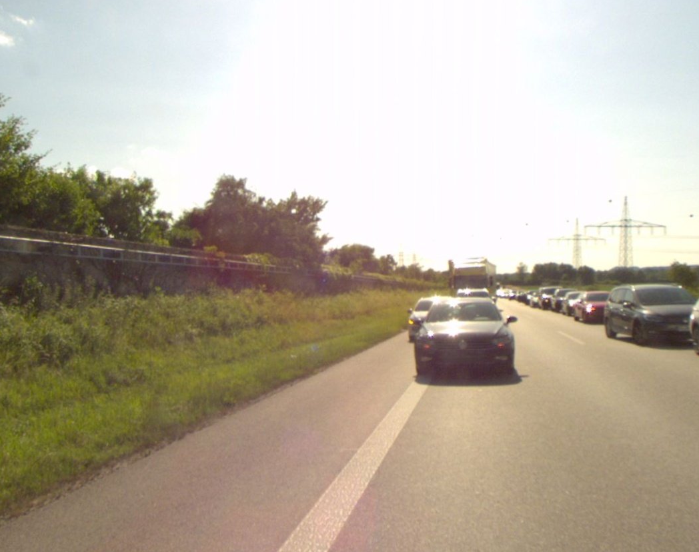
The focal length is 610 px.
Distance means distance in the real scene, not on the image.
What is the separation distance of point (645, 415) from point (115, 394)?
811cm

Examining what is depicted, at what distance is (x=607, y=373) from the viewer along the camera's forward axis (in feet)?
39.5

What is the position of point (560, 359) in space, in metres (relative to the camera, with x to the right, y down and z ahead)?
(4.95, 1.99, 14.57)

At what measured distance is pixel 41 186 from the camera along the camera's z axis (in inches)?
503

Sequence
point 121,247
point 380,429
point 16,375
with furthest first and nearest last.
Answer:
point 121,247 > point 16,375 > point 380,429

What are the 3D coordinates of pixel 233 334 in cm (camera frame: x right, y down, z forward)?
(-344, 171, 1750)

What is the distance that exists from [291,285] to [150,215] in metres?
10.9

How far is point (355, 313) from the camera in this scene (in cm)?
3330

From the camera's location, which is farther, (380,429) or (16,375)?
(16,375)

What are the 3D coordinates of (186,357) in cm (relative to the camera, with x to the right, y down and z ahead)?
(-379, 187, 1372)

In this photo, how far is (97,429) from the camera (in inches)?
290

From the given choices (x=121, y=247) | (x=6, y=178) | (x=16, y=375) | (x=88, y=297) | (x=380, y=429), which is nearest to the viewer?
(x=380, y=429)

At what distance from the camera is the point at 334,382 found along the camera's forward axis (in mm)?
11708

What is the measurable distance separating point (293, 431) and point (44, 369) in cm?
504

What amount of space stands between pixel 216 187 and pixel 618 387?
66.0 feet

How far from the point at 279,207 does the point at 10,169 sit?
22294 millimetres

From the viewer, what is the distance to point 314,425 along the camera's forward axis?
7.91m

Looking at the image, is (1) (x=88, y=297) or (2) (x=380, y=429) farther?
(1) (x=88, y=297)

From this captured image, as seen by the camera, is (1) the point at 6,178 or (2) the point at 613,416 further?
(1) the point at 6,178

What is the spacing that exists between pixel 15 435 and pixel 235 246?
1948cm

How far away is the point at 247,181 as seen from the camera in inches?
1065

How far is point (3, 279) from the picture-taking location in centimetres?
1109

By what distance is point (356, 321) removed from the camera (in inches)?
1241
